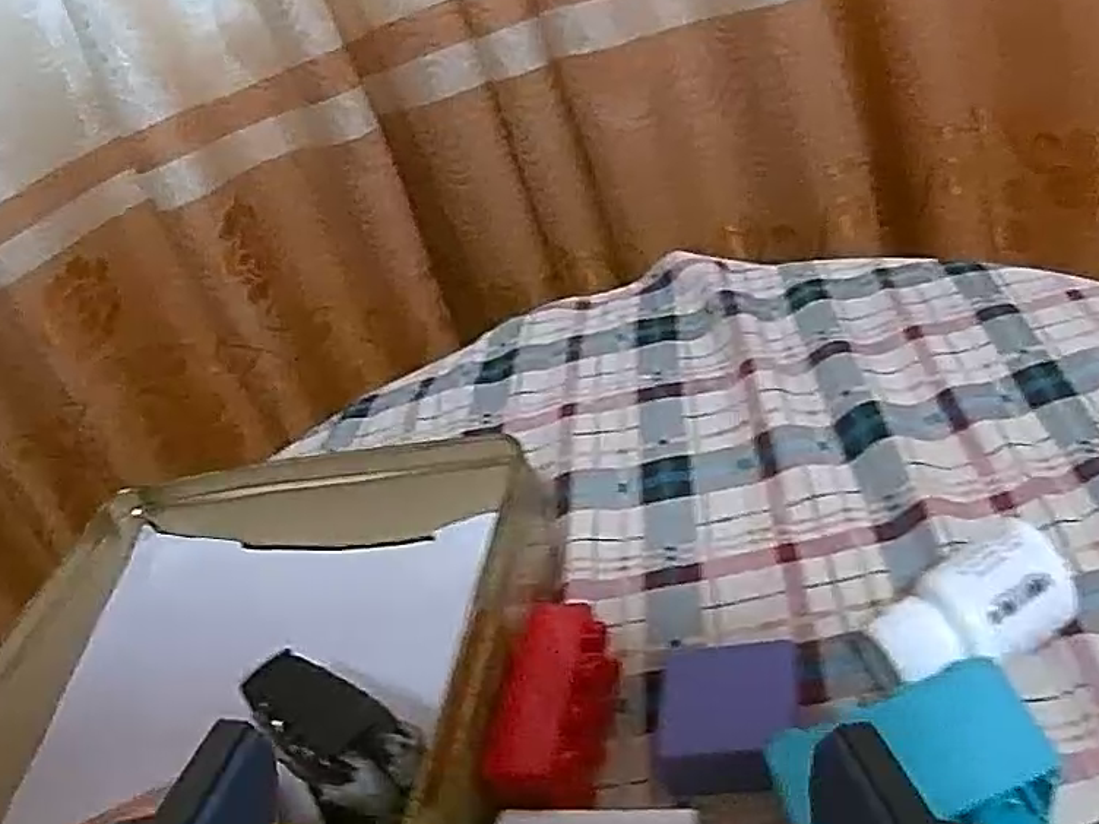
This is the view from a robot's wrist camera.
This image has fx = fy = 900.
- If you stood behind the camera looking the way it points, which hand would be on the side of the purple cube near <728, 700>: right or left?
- right
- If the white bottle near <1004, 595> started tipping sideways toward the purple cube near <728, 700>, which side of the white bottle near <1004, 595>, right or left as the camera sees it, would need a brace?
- left
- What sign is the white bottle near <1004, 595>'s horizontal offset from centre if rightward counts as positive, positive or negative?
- positive
